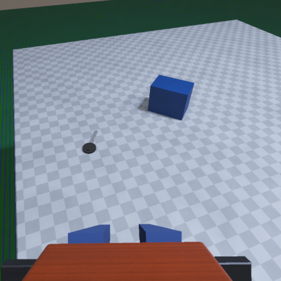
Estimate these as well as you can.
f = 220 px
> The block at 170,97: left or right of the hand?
right
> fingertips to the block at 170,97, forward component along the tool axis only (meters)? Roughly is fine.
0.26 meters
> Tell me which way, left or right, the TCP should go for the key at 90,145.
left
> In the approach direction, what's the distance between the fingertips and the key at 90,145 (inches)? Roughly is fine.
9 inches
